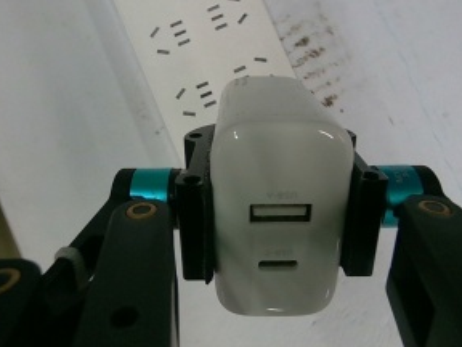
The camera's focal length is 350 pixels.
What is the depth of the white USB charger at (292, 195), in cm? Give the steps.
True span ≈ 3.1 cm
Edge pixels: (214, 195), (347, 195)
Span in the image = 347 - 214 = 133 px
Distance from the camera = focal length * true span / span in the image = 350 * 3.1 / 133 = 8.2 cm
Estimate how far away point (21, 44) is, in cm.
24.3
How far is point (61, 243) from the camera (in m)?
0.240
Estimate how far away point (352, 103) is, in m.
0.244
